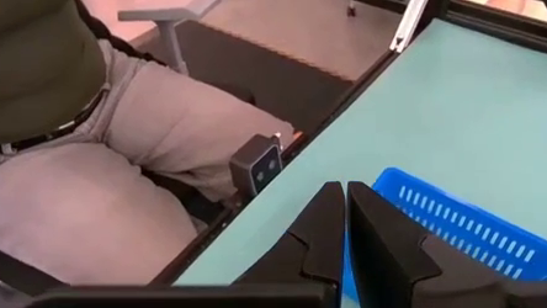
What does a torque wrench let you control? How tightly a fastener is turned
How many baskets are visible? Just one
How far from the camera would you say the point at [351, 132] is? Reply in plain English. The estimated depth of the point at [351, 132] from the camera is 47.2 centimeters.
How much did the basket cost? The photo doesn't show what the basket cost, so I can't tell.
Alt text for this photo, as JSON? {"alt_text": "Black gripper fingers over a pale green tabletop with a blue basket, beside a seated person in light trousers"}
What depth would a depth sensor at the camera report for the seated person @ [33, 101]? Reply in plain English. The seated person @ [33, 101] lies at roughly 69.3 centimeters from the camera.
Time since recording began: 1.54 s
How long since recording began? 1.54 s
